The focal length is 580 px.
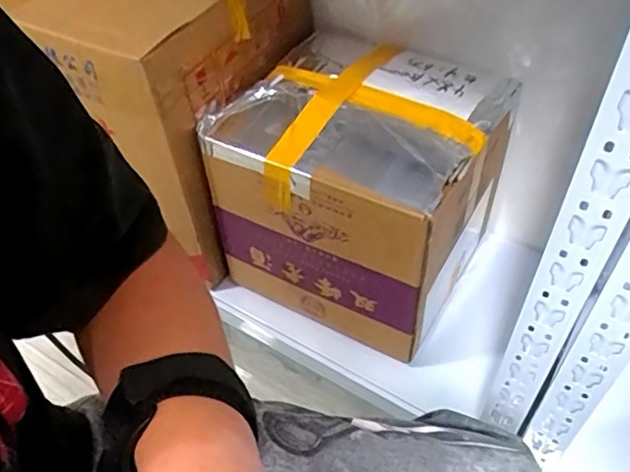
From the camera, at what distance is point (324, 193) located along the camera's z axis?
74.4 cm

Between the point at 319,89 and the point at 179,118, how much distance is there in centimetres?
20.2

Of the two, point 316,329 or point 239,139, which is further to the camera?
point 316,329

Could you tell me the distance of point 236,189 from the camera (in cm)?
84.8

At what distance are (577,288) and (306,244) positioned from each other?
1.324 feet

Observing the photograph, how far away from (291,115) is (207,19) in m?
0.171

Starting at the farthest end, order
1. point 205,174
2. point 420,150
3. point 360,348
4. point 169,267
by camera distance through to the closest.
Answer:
point 360,348
point 205,174
point 420,150
point 169,267

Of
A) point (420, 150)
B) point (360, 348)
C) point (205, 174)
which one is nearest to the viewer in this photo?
point (420, 150)

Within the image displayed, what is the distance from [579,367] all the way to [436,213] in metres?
0.240

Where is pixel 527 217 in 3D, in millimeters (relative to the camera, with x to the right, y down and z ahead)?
(394, -34, 1072)

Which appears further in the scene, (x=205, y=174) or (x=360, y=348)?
(x=360, y=348)

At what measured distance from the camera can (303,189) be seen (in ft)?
2.510

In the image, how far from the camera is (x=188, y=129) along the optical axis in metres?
0.837

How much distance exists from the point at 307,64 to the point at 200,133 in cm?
21.6

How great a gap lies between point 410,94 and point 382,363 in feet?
1.385

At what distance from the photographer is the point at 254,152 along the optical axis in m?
0.777

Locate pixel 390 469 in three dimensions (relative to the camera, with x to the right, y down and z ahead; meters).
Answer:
(0.057, 0.177, 0.437)

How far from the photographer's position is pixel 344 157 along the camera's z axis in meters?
0.767

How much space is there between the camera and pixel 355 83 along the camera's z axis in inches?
33.37

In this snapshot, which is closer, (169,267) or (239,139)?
(169,267)

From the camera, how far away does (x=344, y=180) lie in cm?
73.0

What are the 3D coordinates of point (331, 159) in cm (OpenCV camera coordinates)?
(2.2, -9.9, 76.4)

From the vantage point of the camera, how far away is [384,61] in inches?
36.35
